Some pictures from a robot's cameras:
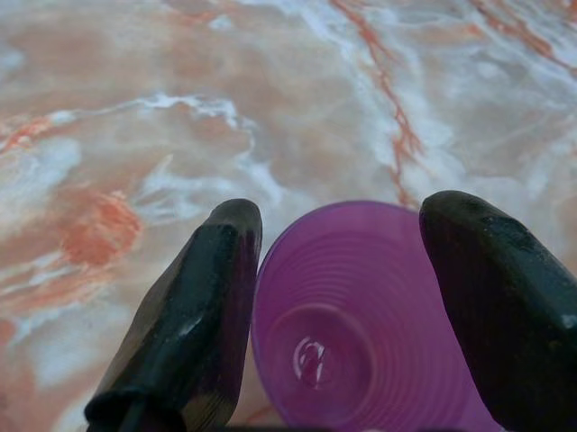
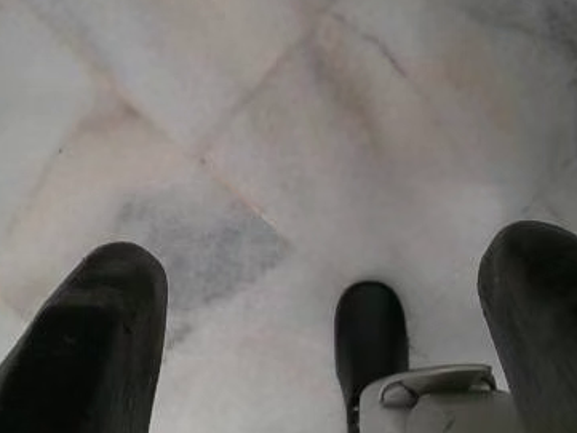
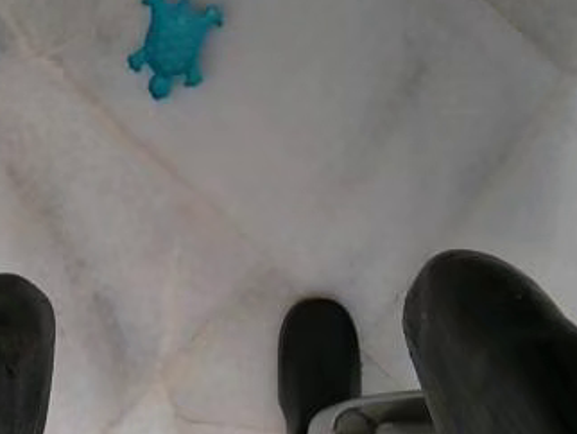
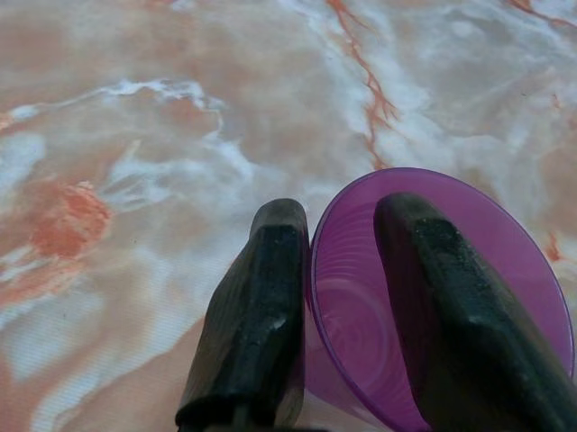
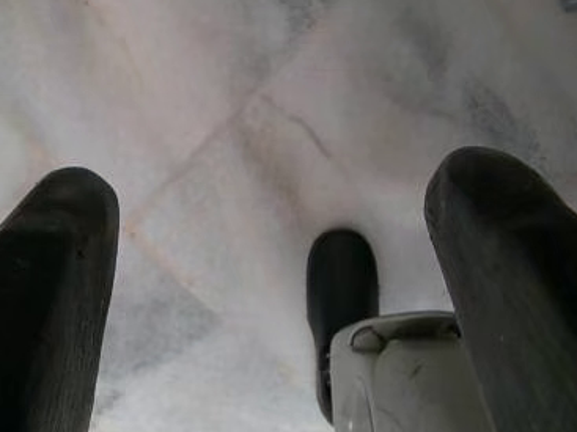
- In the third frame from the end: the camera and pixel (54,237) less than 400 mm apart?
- nope
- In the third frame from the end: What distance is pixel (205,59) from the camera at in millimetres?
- 644 mm
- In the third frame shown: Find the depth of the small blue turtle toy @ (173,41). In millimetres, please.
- 627 mm
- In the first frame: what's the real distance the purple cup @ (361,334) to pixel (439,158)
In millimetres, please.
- 148 mm
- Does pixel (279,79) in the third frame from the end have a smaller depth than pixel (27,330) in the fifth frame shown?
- nope
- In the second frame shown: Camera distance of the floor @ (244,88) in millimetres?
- 655 mm
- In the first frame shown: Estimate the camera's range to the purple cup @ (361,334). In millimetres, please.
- 167 mm
